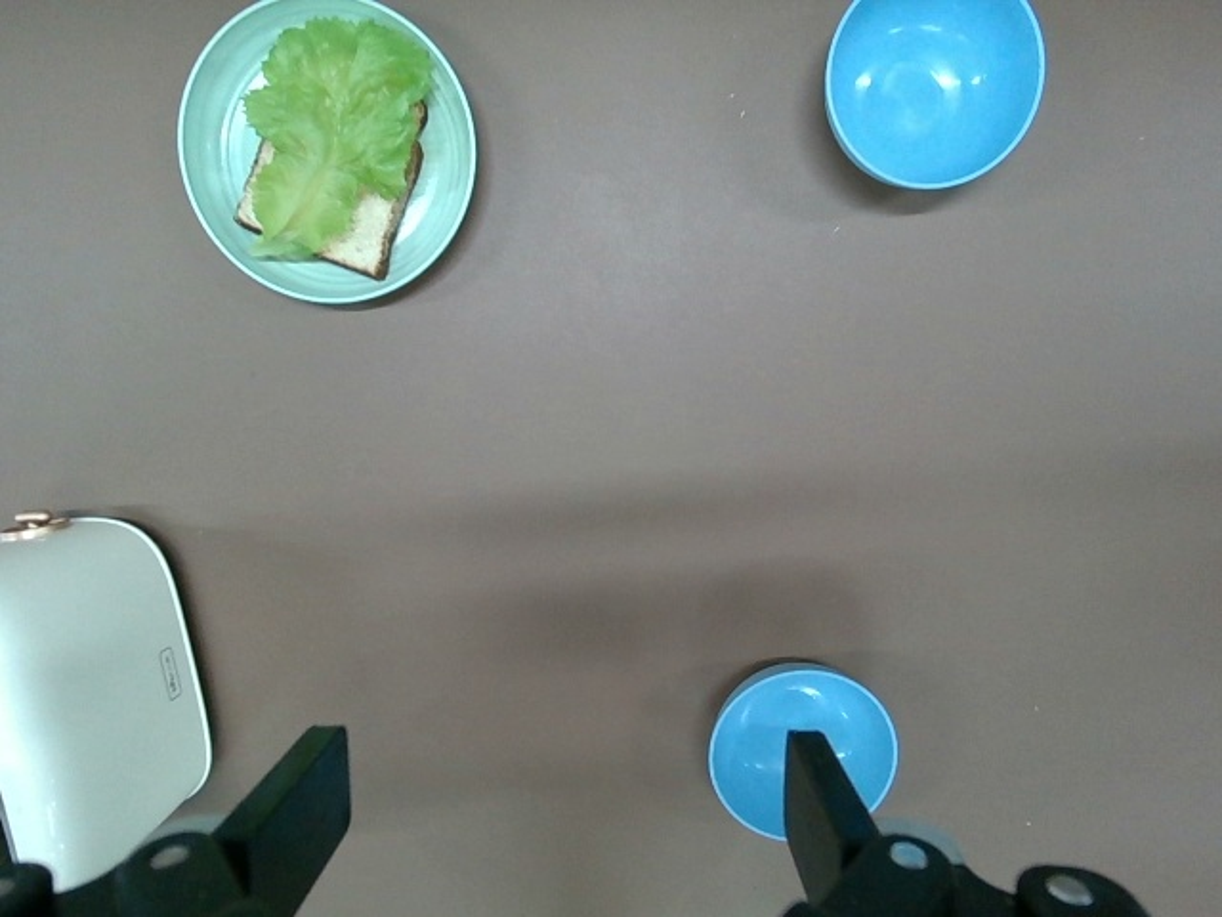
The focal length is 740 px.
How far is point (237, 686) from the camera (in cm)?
57.4
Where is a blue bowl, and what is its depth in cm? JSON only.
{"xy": [936, 81], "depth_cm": 48.8}
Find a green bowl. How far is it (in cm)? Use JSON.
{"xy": [218, 144], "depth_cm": 49.8}
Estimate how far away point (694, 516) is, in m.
0.55
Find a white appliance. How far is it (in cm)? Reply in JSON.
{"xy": [104, 717], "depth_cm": 45.9}
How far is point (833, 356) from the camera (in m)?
0.53
